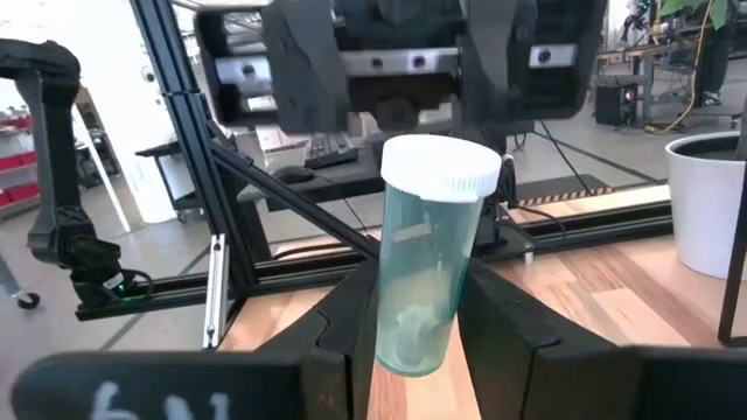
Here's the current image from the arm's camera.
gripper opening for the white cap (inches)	1.0
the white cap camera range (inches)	3.2
